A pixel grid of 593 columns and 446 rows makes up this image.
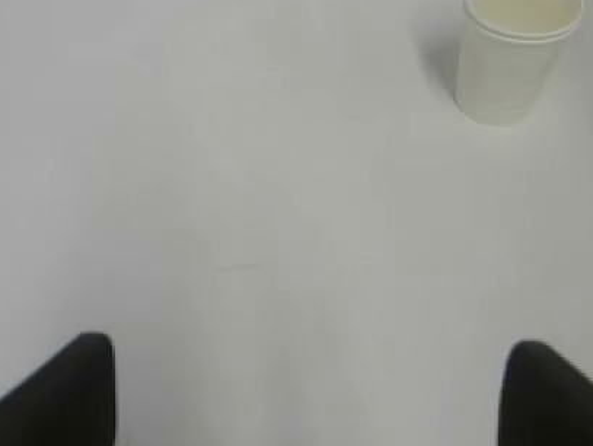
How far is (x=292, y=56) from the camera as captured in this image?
1.597 feet

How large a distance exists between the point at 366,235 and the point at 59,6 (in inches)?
11.67

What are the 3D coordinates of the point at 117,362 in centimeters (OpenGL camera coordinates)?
(-8.6, -6.7, -35.2)

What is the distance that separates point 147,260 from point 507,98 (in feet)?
0.74

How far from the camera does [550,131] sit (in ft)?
1.44

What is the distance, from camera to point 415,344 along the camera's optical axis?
0.36m

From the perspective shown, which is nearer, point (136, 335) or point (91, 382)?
point (91, 382)

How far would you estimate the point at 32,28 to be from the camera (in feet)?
1.66

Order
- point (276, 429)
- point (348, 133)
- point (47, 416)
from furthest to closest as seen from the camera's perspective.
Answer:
point (348, 133) → point (276, 429) → point (47, 416)

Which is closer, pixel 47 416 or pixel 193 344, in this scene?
pixel 47 416

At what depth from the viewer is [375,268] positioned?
1.254 feet

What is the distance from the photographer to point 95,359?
0.356ft

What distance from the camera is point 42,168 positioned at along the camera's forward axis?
1.400 feet

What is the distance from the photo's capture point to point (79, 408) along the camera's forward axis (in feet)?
0.34

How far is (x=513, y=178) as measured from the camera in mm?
418

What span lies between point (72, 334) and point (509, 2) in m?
0.30

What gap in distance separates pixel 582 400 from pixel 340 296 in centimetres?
27.6

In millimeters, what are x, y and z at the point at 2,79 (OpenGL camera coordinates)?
(-194, 95, -473)

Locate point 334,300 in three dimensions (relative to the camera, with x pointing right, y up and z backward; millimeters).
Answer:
(19, -40, -371)

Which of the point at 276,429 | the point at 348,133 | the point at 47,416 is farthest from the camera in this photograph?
the point at 348,133

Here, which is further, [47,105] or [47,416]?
[47,105]

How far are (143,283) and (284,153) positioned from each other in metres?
0.12

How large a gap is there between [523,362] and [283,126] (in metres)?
0.35
